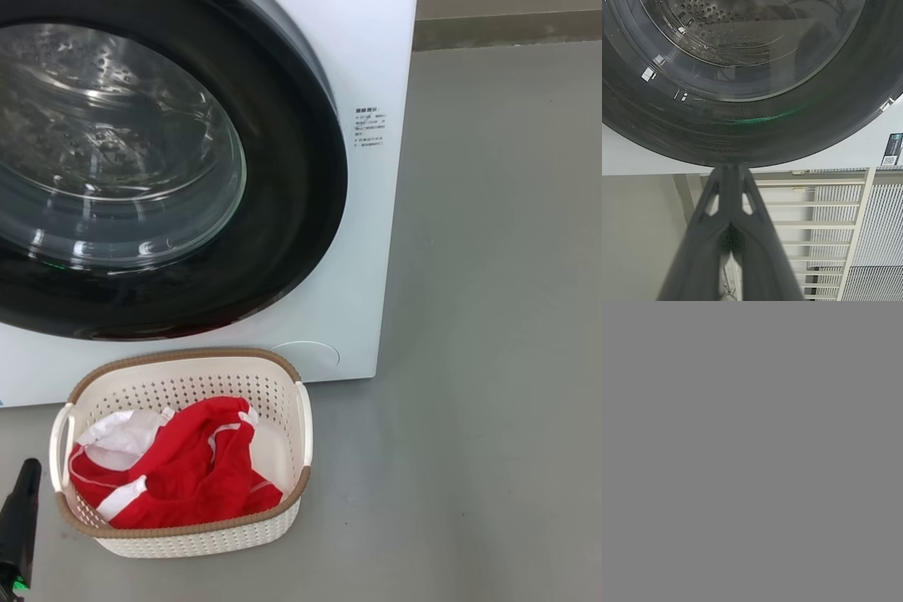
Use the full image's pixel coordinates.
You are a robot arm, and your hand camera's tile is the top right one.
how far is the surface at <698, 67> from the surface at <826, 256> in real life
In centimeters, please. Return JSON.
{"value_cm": 169.8}
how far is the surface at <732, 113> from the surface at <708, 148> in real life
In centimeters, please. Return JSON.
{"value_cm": 6.4}
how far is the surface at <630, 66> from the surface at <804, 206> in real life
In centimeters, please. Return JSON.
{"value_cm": 140.3}
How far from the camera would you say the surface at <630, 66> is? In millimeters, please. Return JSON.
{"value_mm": 405}
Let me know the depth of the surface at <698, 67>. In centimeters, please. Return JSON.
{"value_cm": 44.1}
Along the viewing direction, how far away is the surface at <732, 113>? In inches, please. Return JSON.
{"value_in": 18.1}
